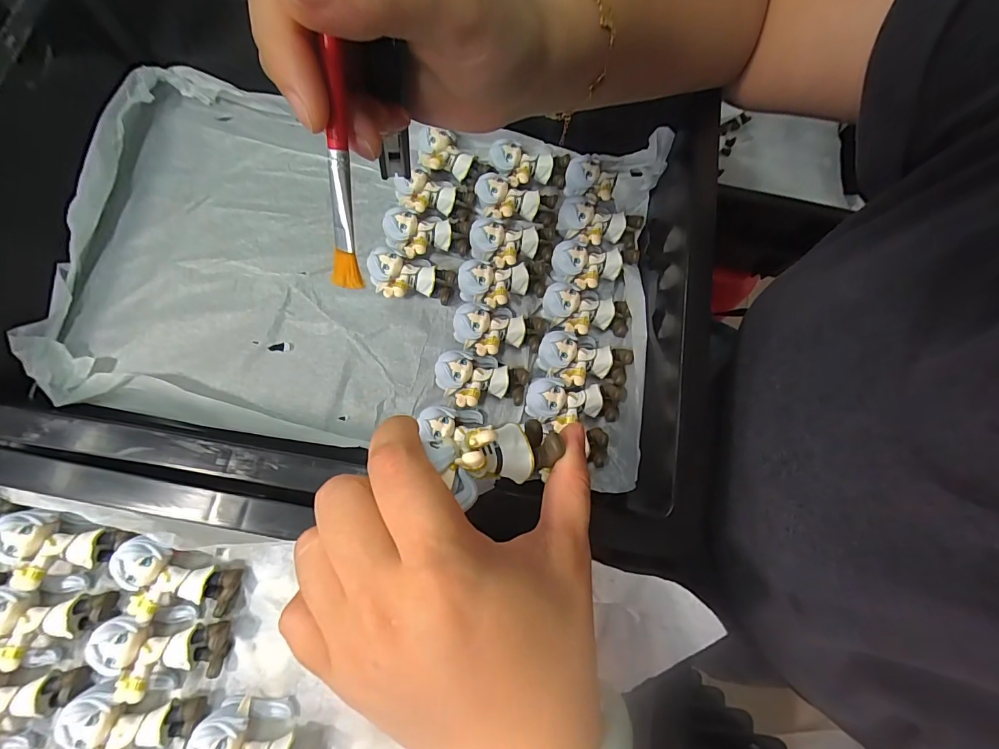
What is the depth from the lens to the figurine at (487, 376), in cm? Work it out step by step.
Edges: (434, 373), (524, 392)
Physical span across the view ≈ 6.4 cm
Span in pixels = √((524 − 434)² + (392 − 373)²) = 92 px
Focal length ≈ 430 px
Depth = focal length × physical span / span in pixels = 430 × 6.4 / 92 = 29.9 cm
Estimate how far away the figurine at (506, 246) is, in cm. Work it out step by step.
Edges: (469, 239), (552, 245)
Physical span across the view ≈ 6.3 cm
Span in pixels = √((552 − 469)² + (245 − 239)²) = 83 px
Depth = focal length × physical span / span in pixels = 430 × 6.3 / 83 = 32.6 cm
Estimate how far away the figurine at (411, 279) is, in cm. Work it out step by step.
Edges: (366, 266), (455, 294)
Physical span across the view ≈ 6.8 cm
Span in pixels = √((455 − 366)² + (294 − 266)²) = 93 px
Depth = focal length × physical span / span in pixels = 430 × 6.8 / 93 = 31.4 cm
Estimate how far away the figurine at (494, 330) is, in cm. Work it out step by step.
Edges: (453, 317), (545, 332)
Physical span across the view ≈ 6.8 cm
Span in pixels = √((545 − 453)² + (332 − 317)²) = 93 px
Depth = focal length × physical span / span in pixels = 430 × 6.8 / 93 = 31.4 cm
